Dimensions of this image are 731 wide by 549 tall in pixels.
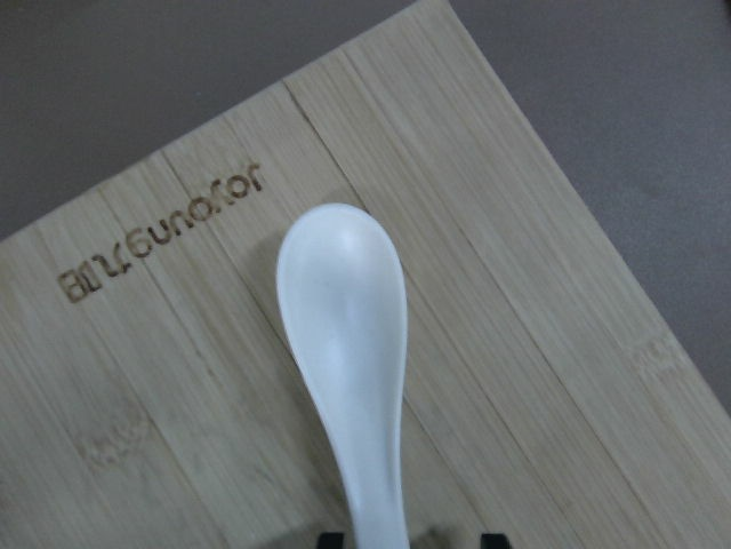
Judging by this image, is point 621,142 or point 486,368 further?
point 621,142

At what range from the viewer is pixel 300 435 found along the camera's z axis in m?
0.161

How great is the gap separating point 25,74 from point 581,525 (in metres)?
0.237

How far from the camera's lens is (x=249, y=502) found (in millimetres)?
158

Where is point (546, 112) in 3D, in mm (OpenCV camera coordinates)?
(66, -59, 194)

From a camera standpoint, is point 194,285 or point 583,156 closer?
point 194,285

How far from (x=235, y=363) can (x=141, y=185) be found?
6.3 centimetres

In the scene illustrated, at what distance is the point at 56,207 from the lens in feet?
0.582

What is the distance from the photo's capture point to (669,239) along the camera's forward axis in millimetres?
192

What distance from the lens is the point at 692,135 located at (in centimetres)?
19.7

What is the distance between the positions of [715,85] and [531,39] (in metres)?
0.073

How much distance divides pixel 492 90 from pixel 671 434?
0.413 feet

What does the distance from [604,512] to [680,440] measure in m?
0.034

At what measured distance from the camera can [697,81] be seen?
20.0 cm

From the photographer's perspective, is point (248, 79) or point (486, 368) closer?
point (486, 368)

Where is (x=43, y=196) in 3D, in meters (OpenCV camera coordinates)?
(-0.109, -0.026, 0.178)

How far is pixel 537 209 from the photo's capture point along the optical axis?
0.572 feet

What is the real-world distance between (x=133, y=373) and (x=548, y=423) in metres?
0.129

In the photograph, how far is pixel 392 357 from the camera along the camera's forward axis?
0.153 metres

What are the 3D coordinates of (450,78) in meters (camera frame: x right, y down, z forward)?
(0.028, -0.065, 0.177)

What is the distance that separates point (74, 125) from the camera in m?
0.181
